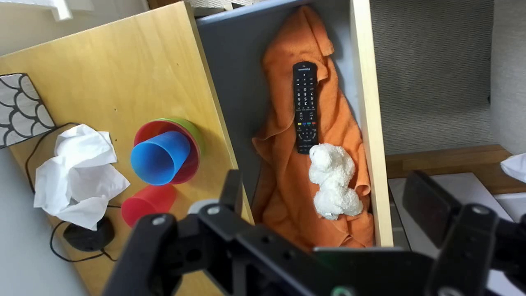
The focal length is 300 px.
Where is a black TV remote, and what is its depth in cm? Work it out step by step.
Pixel: (304, 69)
Edge pixels: (304, 61), (306, 153)
Span in the image = sqrt((306 - 304)^2 + (153 - 61)^2) = 92 px
Physical span ≈ 20.9 cm
Depth = focal length * physical span / span in the image = 300 * 20.9 / 92 = 68.2 cm
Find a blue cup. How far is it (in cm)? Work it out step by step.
Pixel: (159, 172)
Edge pixels: (134, 171), (189, 148)
Span in the image = sqrt((189 - 134)^2 + (171 - 148)^2) = 60 px
Physical span ≈ 9.4 cm
Depth = focal length * physical span / span in the image = 300 * 9.4 / 60 = 47.0 cm
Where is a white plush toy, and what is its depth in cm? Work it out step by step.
Pixel: (331, 171)
Edge pixels: (325, 143), (340, 213)
Span in the image = sqrt((340 - 325)^2 + (213 - 143)^2) = 72 px
Physical span ≈ 15.7 cm
Depth = focal length * physical span / span in the image = 300 * 15.7 / 72 = 65.4 cm
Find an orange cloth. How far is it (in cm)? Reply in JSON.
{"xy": [285, 190], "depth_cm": 77.6}
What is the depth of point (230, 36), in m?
0.696
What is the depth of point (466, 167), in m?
1.221
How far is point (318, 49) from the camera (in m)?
0.634
